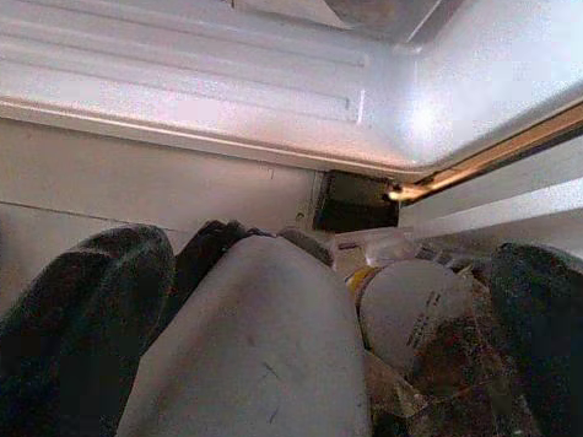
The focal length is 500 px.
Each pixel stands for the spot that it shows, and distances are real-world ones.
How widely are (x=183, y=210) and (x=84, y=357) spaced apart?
0.503m

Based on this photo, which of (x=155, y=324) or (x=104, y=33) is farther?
(x=104, y=33)

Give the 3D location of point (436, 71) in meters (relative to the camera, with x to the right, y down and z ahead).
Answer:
(0.098, -0.099, 0.334)

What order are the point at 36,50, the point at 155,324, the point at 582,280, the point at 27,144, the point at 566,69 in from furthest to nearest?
the point at 27,144 → the point at 36,50 → the point at 566,69 → the point at 155,324 → the point at 582,280

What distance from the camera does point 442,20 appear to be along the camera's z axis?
324mm

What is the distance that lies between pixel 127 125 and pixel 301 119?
0.122m

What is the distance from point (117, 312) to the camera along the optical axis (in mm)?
77

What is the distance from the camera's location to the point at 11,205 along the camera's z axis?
547 millimetres

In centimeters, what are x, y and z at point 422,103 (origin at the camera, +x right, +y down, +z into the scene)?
(9.4, -8.2, 35.3)

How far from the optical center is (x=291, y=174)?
557mm

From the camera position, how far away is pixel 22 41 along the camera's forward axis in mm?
337

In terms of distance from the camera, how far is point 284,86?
361 millimetres

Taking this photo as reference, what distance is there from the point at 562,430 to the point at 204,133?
0.304 m

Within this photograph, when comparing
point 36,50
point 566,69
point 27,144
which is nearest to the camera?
point 566,69

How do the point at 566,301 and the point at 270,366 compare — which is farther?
the point at 270,366

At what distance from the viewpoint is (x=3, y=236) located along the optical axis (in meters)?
0.543

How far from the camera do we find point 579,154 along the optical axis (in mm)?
195

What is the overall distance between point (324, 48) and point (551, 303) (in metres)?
0.321

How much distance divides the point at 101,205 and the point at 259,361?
0.483 m

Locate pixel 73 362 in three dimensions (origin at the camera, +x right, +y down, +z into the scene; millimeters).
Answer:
(-28, 19, 64)

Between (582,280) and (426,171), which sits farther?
(426,171)

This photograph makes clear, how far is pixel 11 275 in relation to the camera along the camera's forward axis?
54.0 cm

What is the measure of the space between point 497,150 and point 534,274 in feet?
0.635
